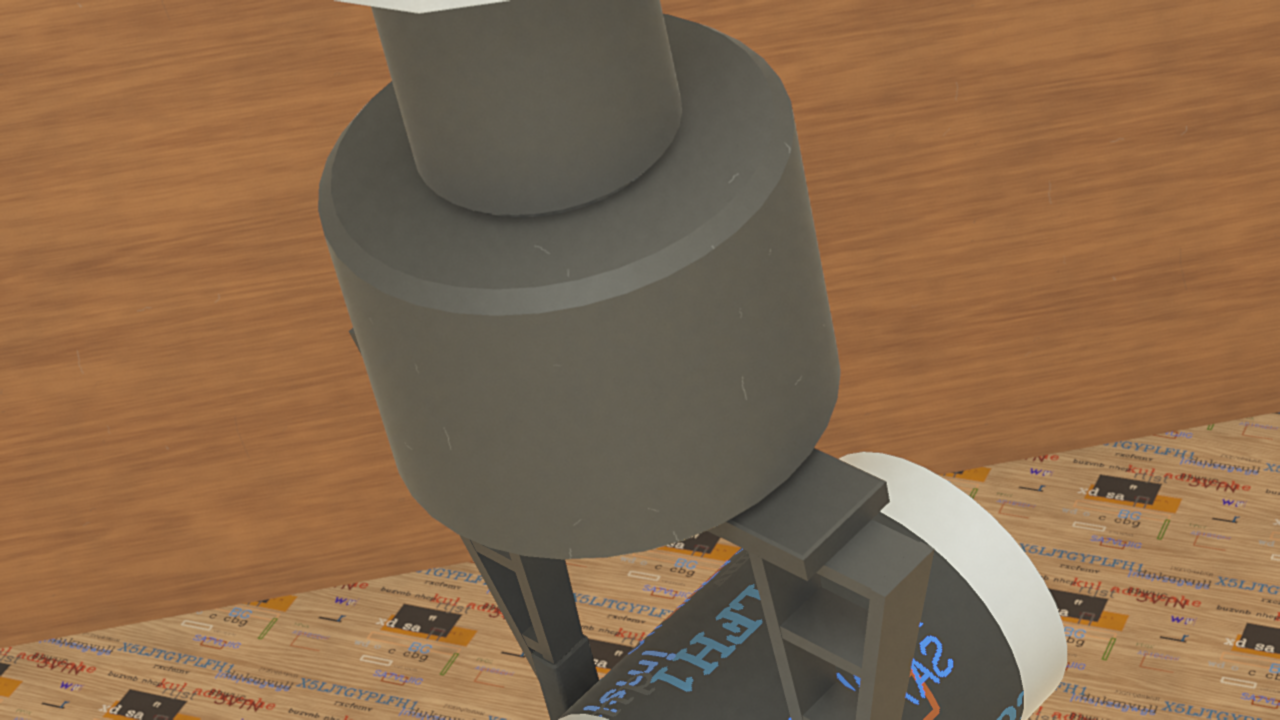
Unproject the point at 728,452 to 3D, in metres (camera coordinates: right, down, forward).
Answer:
(0.015, 0.016, 0.552)

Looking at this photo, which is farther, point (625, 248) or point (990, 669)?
point (990, 669)

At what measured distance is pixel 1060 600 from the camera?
2.398 meters

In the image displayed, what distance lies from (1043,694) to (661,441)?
170 millimetres

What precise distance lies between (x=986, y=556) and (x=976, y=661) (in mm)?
22

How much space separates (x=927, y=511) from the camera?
26.24 inches

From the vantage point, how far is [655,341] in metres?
0.530

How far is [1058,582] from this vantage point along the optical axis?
241.7 cm

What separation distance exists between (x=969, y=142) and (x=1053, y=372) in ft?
0.734

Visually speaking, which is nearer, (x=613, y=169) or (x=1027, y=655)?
(x=613, y=169)

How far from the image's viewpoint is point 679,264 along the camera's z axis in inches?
20.65

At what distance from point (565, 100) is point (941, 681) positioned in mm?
185

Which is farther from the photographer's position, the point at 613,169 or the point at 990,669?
the point at 990,669

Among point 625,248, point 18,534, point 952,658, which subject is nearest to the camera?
point 625,248

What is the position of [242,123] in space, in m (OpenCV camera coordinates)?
(-0.278, -0.165, 2.269)

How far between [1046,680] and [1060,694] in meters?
1.652

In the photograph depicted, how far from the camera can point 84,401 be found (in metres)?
2.361

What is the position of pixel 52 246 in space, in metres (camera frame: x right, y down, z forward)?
(-0.414, -0.080, 2.290)

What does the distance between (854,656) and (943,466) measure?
1976 millimetres

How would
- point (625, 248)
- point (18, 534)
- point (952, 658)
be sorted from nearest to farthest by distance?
point (625, 248), point (952, 658), point (18, 534)

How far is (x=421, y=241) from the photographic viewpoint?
537 mm

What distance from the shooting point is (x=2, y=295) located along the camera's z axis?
2303mm

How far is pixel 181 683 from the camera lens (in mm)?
2404
